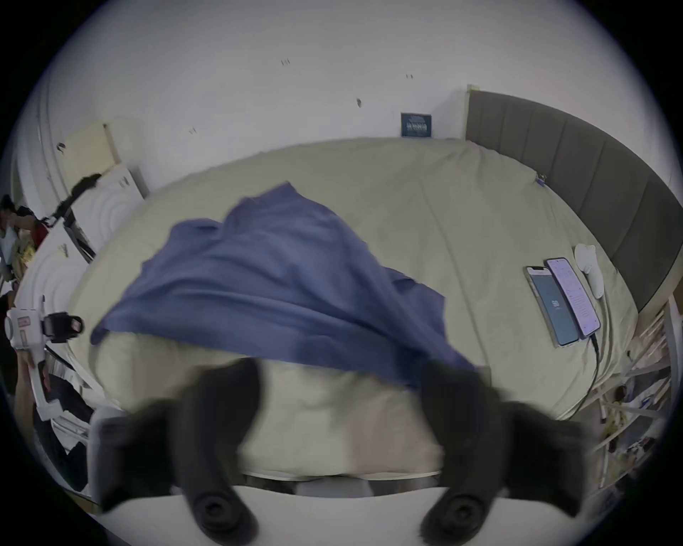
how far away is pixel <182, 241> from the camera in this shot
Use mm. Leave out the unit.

365

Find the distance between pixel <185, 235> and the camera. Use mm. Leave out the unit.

381

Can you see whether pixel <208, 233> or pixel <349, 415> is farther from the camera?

pixel <208, 233>

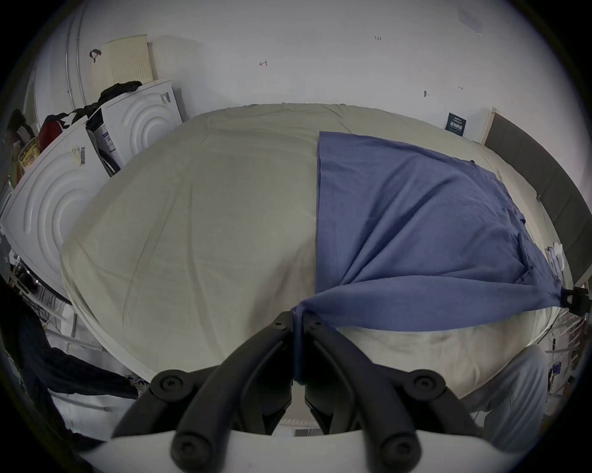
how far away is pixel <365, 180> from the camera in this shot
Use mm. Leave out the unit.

262

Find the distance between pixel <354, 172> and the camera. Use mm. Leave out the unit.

277

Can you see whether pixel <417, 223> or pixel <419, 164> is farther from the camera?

pixel <419, 164>

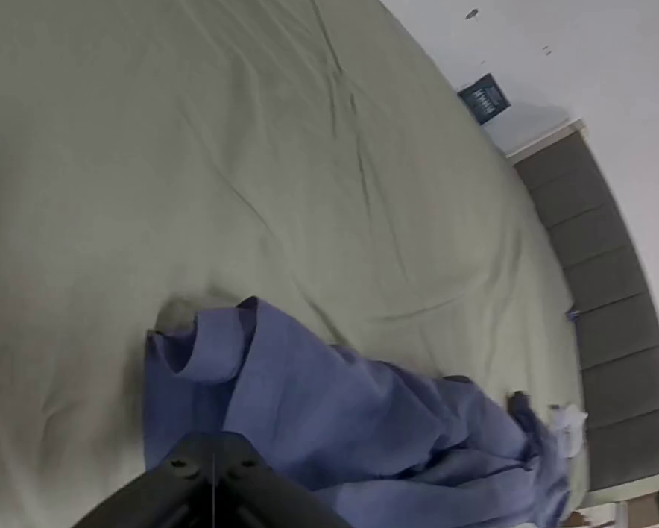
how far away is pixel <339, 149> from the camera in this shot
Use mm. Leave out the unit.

339

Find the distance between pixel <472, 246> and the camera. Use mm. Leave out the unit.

571

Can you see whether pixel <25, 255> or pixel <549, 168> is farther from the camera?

pixel <549, 168>

